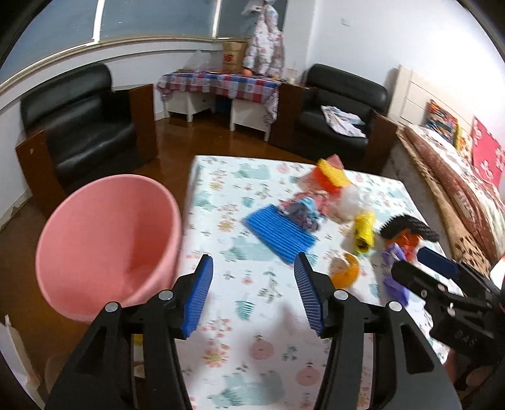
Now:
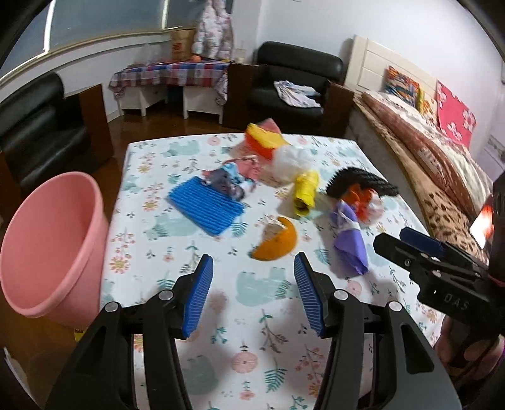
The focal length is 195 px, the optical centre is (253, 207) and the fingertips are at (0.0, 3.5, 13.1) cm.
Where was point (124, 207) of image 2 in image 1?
[198, 224]
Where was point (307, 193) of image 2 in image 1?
[369, 234]
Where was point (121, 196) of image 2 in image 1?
[195, 212]
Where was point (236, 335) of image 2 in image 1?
[304, 353]
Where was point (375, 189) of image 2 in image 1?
[421, 235]
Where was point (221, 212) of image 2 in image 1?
[296, 243]
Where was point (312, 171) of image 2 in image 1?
[371, 212]
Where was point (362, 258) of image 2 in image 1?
[406, 295]
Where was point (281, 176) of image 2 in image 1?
[346, 214]
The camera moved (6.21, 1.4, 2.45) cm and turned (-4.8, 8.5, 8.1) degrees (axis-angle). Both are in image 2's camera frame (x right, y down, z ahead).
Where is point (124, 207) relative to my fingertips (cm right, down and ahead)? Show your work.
In image 1: (198, 224)
Lens distortion: too large to triangulate
Estimated depth ≈ 21.3 cm
Right of the camera ≈ -16.8 cm
Down from the camera ≈ 0.0 cm
Offset = (right, down, depth) - fingertips = (-16.8, 0.0, 21.3) - (0.0, 3.5, 13.1) = (-16.8, -3.5, 8.2) cm
Would closing now pinch that exact spot? no
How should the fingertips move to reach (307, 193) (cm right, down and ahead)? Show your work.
In image 1: (369, 234)
Lens distortion: too large to triangulate
Estimated depth ≈ 24.4 cm
Right of the camera ≈ 7.0 cm
Down from the camera ≈ -1.8 cm
Offset = (right, down, depth) - fingertips = (7.0, -1.8, 24.4) - (0.0, 3.5, 13.1) = (7.0, -5.3, 11.3) cm
Would closing now pinch that exact spot? no
